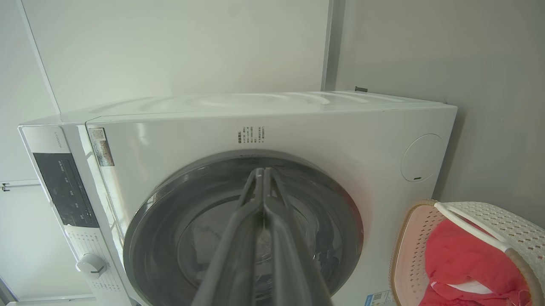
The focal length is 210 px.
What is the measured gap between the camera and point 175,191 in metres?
0.37

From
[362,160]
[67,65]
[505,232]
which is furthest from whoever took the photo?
[67,65]

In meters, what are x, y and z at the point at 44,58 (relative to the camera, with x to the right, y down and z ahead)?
(-0.859, -0.419, 0.731)

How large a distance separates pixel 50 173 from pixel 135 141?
205 mm

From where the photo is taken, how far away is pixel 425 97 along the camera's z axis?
1.714 ft

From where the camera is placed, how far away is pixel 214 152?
37.9 cm

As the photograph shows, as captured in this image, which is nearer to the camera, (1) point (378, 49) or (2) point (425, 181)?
(2) point (425, 181)

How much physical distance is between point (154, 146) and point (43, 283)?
138.3 cm

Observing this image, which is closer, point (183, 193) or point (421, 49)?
point (183, 193)

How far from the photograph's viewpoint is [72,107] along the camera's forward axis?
2.682ft

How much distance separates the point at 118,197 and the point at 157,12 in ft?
2.38

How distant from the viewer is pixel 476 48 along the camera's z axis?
38.2 centimetres

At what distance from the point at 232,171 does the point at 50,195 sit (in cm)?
38.3

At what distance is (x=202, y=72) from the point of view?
0.84 metres

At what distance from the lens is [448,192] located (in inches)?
18.94

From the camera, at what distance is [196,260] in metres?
0.49

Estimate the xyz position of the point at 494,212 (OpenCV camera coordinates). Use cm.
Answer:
(38.2, 7.4, 34.2)

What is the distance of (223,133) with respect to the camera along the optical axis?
0.37 metres

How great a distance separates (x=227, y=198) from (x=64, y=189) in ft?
1.06

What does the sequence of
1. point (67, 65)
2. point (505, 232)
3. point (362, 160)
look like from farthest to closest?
point (67, 65) → point (362, 160) → point (505, 232)

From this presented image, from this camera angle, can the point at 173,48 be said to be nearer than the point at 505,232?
No

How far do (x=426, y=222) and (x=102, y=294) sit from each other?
2.573 feet

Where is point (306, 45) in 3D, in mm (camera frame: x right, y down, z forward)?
(139, -519, 859)
